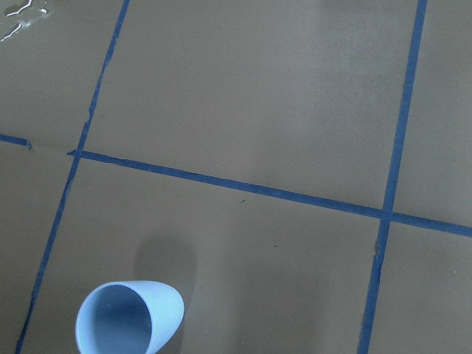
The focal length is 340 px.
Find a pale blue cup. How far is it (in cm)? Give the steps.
Position in the image: (125, 317)
Edge pixels: (77, 317), (182, 317)
Apparent size = 182 - 77 = 105 px
True size: about 11.1 cm
Distance from the camera = focal length * true size / apparent size = 340 * 11.1 / 105 = 35.9 cm
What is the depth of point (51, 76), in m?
0.504
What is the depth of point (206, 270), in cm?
39.7
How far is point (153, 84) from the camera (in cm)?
46.3
